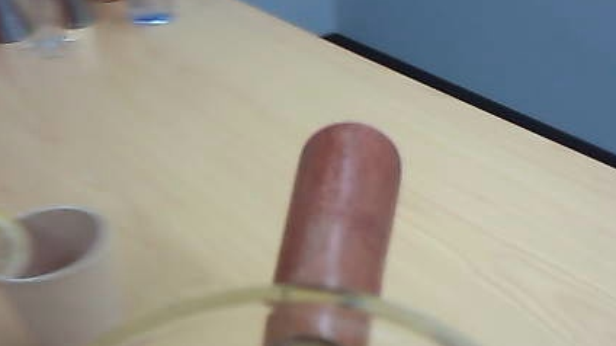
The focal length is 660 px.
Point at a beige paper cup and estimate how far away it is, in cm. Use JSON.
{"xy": [64, 297], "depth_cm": 40.2}
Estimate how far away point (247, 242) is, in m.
0.560
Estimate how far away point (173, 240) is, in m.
0.562
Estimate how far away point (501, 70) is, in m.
2.119
